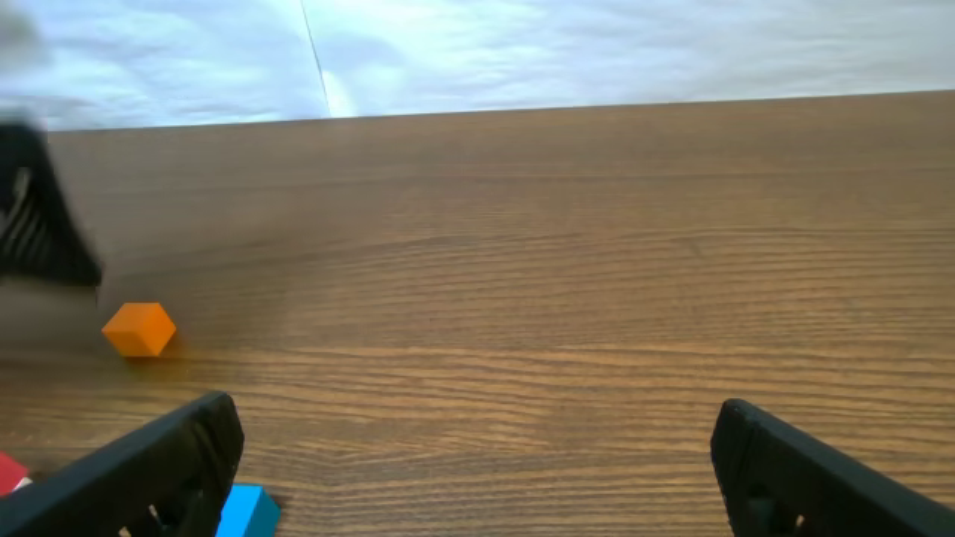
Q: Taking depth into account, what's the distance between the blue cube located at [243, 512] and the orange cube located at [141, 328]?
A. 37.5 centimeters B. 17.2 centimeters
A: B
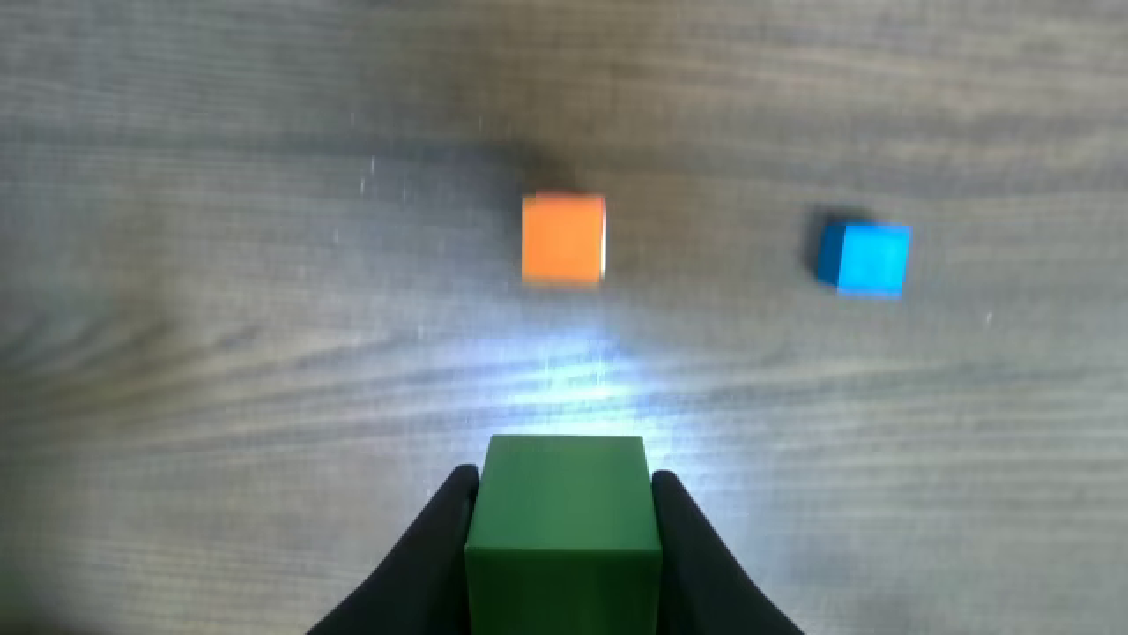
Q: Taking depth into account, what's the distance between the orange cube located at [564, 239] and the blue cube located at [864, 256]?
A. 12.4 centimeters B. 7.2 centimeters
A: A
